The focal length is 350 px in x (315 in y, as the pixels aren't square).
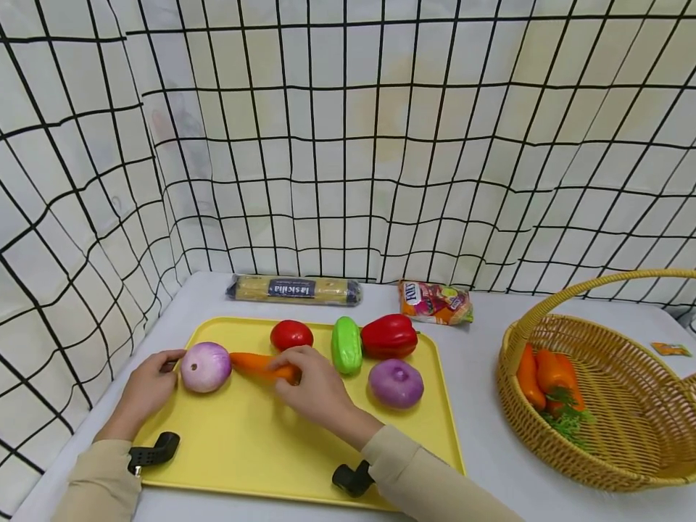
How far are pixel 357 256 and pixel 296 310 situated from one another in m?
0.190

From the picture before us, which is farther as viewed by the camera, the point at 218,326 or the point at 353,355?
the point at 218,326

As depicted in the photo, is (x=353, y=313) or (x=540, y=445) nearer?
(x=540, y=445)

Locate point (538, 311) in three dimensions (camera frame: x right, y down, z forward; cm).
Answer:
(23.2, 6.8, 45.2)

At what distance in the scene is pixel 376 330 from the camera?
60.1cm

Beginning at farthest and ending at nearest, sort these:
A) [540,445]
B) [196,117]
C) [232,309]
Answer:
[232,309]
[196,117]
[540,445]

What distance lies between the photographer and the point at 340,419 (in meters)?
0.402

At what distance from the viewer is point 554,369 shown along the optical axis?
51.8 cm

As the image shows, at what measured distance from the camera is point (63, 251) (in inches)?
15.10

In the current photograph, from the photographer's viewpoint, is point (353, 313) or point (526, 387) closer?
point (526, 387)

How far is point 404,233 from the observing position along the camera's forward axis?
70.7cm

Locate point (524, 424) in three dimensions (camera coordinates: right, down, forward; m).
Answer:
(0.233, 0.241, 0.488)

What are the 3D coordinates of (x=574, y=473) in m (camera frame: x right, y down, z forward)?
(0.278, 0.292, 0.459)

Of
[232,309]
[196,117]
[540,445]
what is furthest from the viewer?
[232,309]

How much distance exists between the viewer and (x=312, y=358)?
46.7 centimetres

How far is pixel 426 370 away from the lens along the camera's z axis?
58.3 centimetres

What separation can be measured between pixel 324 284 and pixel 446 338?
0.834 feet

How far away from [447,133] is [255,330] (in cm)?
48.6

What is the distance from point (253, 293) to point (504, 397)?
1.537 feet

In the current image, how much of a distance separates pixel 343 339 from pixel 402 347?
9.8cm

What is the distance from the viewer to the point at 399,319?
1.965ft

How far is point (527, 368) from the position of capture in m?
0.558

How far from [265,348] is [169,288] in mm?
258
